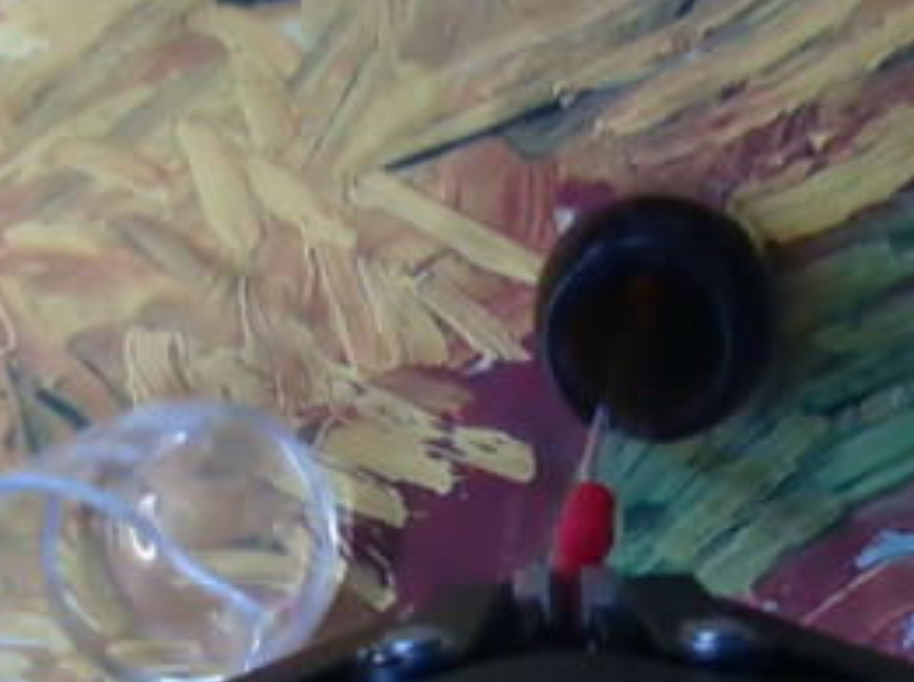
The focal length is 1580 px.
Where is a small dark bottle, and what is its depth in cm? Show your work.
Pixel: (656, 295)
Edge pixels: (656, 197), (656, 438)
Size in pixels = 438 - 197 = 241 px
Real size ~ 5.1 cm
Distance = focal length * real size / size in pixels = 1580 * 5.1 / 241 = 33.4 cm
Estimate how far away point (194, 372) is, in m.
0.431
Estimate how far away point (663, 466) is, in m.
0.421
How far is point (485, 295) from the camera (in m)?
0.423
